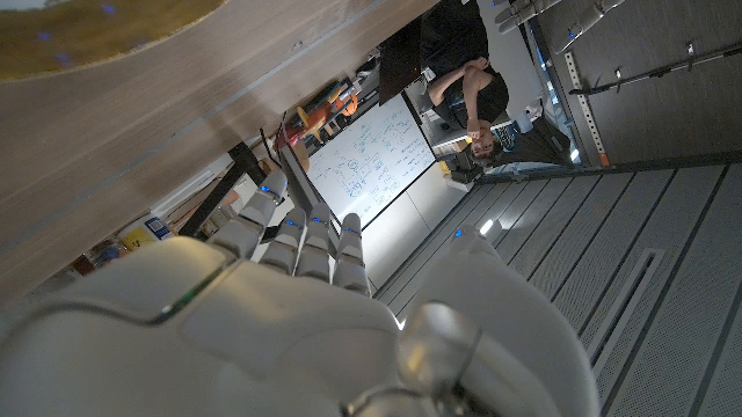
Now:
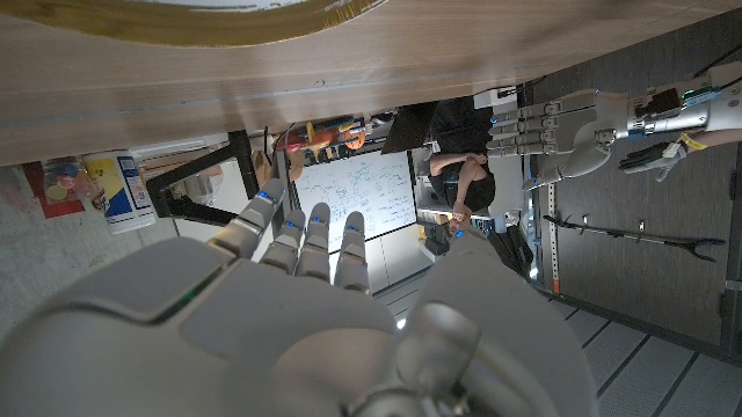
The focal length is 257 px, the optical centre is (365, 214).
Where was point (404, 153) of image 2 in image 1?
[399, 96]
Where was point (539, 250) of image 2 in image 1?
[574, 130]
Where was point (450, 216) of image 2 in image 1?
[468, 138]
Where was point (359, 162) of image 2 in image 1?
[359, 127]
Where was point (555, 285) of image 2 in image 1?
[603, 158]
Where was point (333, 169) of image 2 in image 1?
[337, 146]
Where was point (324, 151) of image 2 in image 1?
[323, 129]
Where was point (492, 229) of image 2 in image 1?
[517, 132]
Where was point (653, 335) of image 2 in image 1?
[733, 162]
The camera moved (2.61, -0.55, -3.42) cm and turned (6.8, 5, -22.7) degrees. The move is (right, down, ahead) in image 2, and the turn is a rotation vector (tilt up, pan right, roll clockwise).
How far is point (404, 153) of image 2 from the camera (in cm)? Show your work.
Match in image 1: (399, 96)
Lens distortion: small, but non-square pixels can throw off triangulation
Estimated depth ≈ 243.9 cm
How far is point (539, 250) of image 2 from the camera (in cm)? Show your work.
Match in image 1: (574, 130)
Lens distortion: small
Corrected for the turn = (574, 130) rotated by (-6.8, -5, 22.7) degrees = (546, 241)
Shift in y = 241 - 250 = -9 px, too small to triangulate
Estimated depth ≈ 231.7 cm
